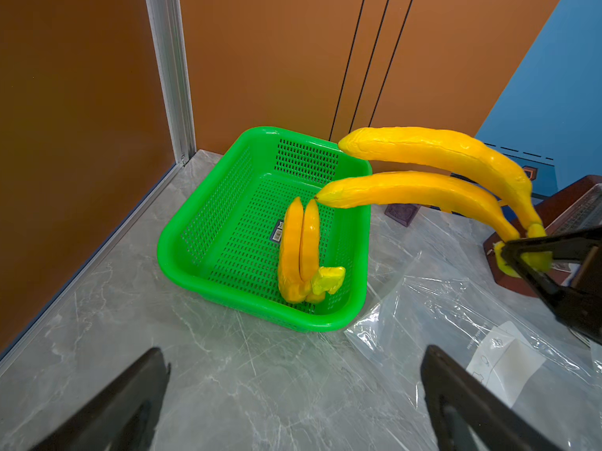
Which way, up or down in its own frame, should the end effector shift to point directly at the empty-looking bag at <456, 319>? down
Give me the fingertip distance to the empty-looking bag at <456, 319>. 0.429 m
